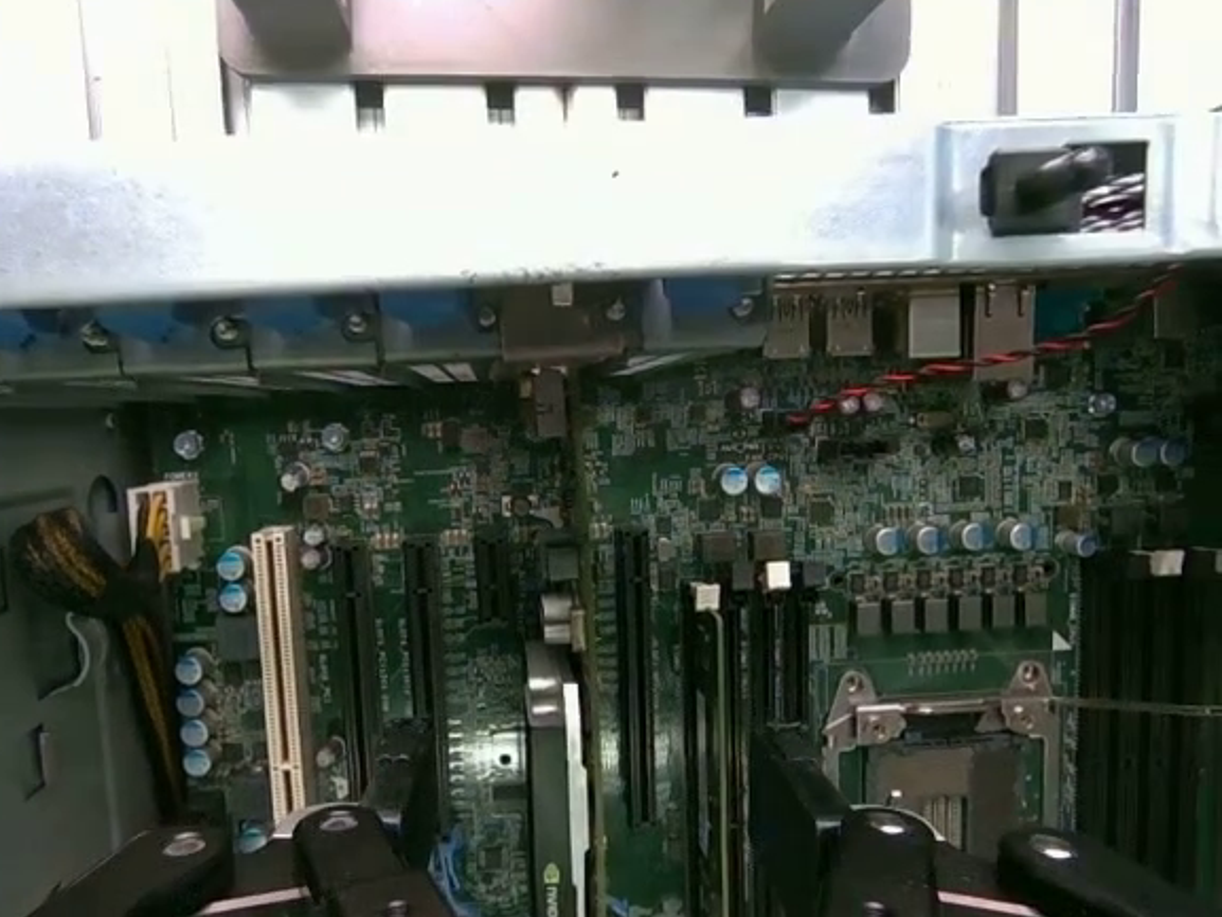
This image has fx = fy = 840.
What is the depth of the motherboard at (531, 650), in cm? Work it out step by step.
Real span ≈ 27.4 cm
Edge pixels: (181, 687), (1083, 594)
Apparent span = √((1083 − 181)² + (687 − 594)²) = 907 px
Distance from the camera = focal length × real span ÷ apparent span = 840 × 27.4 ÷ 907 = 25.4 cm
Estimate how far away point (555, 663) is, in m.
0.19
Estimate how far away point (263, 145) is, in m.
0.09
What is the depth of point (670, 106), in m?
0.26
